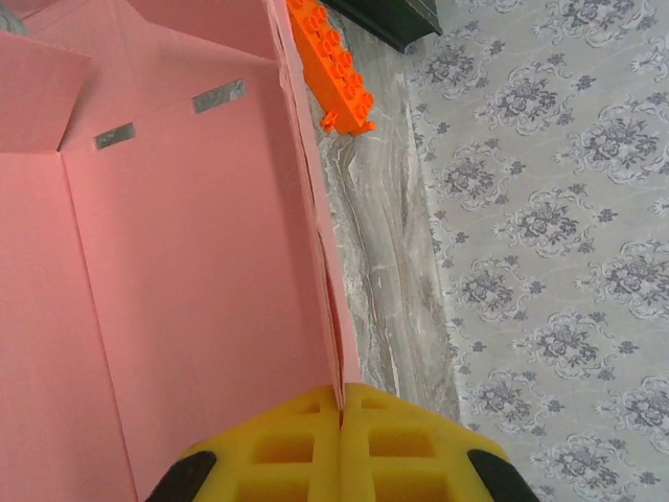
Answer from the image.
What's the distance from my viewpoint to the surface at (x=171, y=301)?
Approximately 13 cm

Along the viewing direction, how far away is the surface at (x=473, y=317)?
Approximately 43 cm

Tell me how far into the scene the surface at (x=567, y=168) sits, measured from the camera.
Approximately 36 cm

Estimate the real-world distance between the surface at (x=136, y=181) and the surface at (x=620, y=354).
Approximately 40 cm

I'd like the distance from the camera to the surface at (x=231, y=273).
Approximately 12 cm

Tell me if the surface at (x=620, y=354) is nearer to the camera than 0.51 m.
Yes

